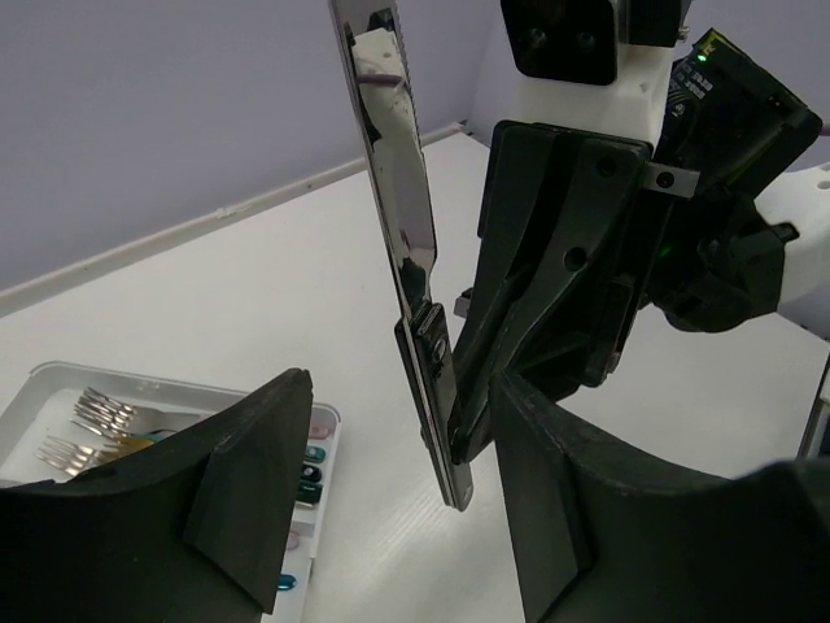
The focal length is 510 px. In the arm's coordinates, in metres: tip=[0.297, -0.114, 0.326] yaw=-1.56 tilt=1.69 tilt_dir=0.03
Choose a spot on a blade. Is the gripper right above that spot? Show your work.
Blade: at (387, 100)
Where the gripper would land: (398, 373)
Gap right in the picture ≈ -0.013 m
Gap up in the picture ≈ 0.022 m
Picture right, in the arm's axes = (cos(yaw), sin(yaw)) = (cos(-1.56), sin(-1.56)) = (0.011, -1.000)
Picture up, in the arm's axes = (-sin(yaw), cos(yaw)) = (1.000, 0.011)
Move = gap right × picture right + gap up × picture up = -0.013 × (0.011, -1.000) + 0.022 × (1.000, 0.011) = (0.022, 0.013) m
New position = tip + move = (0.297, -0.114) + (0.022, 0.013) = (0.319, -0.101) m
Distance to move = √(0.022² + 0.013²) = 0.026 m
Lined up (within 0.02 m)? 0.026 ≥ 0.02, so no
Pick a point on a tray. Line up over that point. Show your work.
Tray: at (39, 412)
Where the gripper would land: (398, 373)
Gap right in the picture ≈ -0.281 m
Gap up in the picture ≈ 0.161 m (measured in the arm's xy plane; from this camera angle, the point appears below the landing spot)
Picture right, in the arm's axes = (cos(yaw), sin(yaw)) = (cos(-1.56), sin(-1.56)) = (0.011, -1.000)
Picture up, in the arm's axes = (-sin(yaw), cos(yaw)) = (1.000, 0.011)
Move = gap right × picture right + gap up × picture up = -0.281 × (0.011, -1.000) + 0.161 × (1.000, 0.011) = (0.158, 0.283) m
New position = tip + move = (0.297, -0.114) + (0.158, 0.283) = (0.455, 0.169) m
Distance to move = √(0.158² + 0.283²) = 0.324 m
Lined up before the move (within 0.02 m)? 0.324 ≥ 0.02, so no
